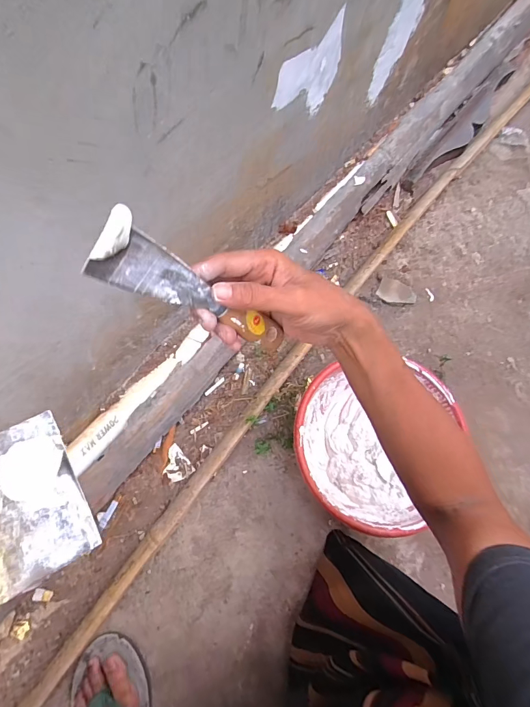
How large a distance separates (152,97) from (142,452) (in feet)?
1.53

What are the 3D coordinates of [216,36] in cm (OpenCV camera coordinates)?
(-4.2, -27.2, 32.4)

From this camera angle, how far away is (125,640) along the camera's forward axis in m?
0.52

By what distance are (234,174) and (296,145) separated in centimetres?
14.0

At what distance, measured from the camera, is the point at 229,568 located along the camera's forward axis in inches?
22.73

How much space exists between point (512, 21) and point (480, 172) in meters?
0.42

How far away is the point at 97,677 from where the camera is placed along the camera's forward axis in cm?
49.5

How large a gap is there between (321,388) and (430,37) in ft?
2.27

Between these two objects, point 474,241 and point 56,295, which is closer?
point 56,295

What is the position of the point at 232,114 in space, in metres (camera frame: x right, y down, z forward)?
(-0.034, -0.253, 0.402)

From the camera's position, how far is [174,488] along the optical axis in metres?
0.61

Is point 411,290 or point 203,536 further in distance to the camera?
point 411,290

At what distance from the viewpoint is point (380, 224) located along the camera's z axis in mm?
781

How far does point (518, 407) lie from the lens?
69.3 cm

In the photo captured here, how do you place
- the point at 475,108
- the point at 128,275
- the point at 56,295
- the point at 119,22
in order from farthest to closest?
1. the point at 475,108
2. the point at 56,295
3. the point at 119,22
4. the point at 128,275

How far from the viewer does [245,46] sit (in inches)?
14.11

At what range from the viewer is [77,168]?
299 mm

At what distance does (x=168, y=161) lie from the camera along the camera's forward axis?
37.2 centimetres

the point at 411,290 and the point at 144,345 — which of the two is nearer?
the point at 144,345

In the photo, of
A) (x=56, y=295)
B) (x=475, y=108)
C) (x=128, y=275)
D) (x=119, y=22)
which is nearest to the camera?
(x=128, y=275)

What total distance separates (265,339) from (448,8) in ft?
2.60

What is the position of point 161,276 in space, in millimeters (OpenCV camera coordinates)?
(-67, -49, 243)

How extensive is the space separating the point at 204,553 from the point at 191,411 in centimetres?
21.9
